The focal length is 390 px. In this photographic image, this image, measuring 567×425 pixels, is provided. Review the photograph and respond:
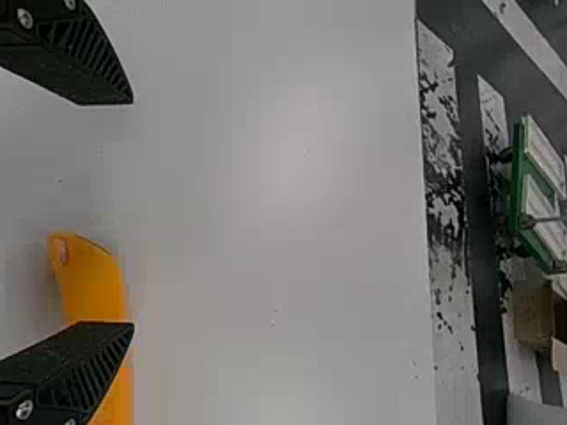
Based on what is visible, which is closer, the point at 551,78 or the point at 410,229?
the point at 410,229

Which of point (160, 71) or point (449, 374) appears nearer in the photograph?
point (160, 71)

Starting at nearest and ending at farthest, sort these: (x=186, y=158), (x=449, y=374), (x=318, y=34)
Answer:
(x=186, y=158) → (x=318, y=34) → (x=449, y=374)

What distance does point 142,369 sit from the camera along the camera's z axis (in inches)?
9.11

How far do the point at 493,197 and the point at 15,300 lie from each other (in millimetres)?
2719

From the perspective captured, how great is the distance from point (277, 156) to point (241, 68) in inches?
3.28

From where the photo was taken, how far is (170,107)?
0.282m

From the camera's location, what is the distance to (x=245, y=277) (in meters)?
0.292

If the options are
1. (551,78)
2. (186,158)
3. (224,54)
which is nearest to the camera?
(186,158)

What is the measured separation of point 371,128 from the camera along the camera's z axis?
44.1cm

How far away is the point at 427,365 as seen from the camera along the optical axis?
0.413 m

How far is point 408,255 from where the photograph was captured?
17.04 inches

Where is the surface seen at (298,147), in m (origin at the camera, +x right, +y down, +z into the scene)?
(0.014, -0.060, 0.359)

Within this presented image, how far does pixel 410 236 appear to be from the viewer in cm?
44.3

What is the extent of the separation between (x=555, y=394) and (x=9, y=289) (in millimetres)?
3109

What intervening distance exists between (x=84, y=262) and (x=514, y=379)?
2554 mm

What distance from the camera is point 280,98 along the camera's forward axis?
1.176 ft

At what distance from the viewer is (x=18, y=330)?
0.196 m

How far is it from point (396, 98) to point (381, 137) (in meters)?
0.073

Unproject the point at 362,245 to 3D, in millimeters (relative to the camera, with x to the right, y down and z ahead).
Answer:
(78, 33, 387)

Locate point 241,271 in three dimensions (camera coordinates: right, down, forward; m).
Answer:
(-0.032, 0.045, 0.291)

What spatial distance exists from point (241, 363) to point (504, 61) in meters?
3.698

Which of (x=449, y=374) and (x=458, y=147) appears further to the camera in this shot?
(x=458, y=147)
